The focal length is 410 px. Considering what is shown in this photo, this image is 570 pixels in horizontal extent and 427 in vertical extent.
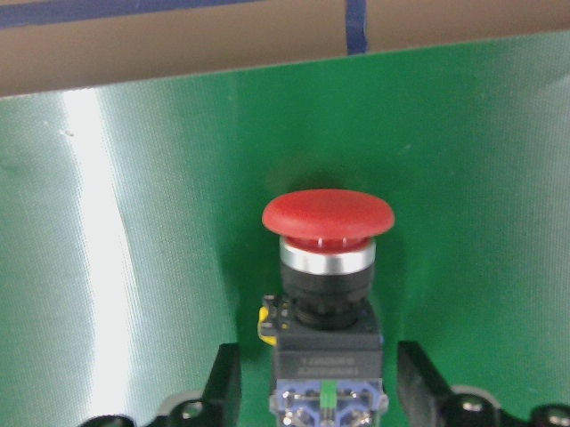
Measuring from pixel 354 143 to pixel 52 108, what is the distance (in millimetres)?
98

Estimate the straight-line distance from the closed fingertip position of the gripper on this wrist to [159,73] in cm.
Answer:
14.9

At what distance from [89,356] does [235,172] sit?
0.292 ft

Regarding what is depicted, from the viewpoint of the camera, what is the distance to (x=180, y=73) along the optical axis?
0.20 m

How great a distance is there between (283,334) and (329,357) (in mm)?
15

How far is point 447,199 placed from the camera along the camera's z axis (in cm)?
14.1

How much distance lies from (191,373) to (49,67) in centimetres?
15.8

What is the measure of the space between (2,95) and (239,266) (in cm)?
14.9

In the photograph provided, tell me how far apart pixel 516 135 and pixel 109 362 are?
0.17 metres

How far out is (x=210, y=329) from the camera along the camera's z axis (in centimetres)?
15.1

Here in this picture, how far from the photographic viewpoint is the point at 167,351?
0.500 ft

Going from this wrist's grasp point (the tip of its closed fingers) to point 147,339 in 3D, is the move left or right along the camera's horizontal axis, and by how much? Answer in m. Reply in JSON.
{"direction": "left", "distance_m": 0.063}

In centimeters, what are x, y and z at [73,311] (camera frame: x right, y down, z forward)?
(-7.8, 3.7, 14.9)

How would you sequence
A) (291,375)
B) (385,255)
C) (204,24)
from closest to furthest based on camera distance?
(291,375) → (385,255) → (204,24)

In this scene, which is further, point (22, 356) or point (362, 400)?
point (22, 356)

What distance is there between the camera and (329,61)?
13.0cm

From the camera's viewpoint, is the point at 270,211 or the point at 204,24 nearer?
the point at 270,211

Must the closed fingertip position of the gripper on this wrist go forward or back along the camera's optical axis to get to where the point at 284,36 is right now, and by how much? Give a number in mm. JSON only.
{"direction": "forward", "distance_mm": 32}

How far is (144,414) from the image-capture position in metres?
0.16

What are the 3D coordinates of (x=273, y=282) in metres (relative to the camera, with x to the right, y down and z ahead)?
(-0.006, 0.026, 0.147)

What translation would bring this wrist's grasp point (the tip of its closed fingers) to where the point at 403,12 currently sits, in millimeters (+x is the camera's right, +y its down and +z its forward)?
(42, -152, 31)

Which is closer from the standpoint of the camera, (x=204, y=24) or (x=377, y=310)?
(x=377, y=310)

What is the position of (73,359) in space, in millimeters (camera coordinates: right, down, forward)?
(-81, 56, 153)

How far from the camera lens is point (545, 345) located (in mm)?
154

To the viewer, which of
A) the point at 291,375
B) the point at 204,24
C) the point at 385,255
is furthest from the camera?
the point at 204,24

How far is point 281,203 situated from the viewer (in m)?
0.13

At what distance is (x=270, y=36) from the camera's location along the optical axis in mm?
192
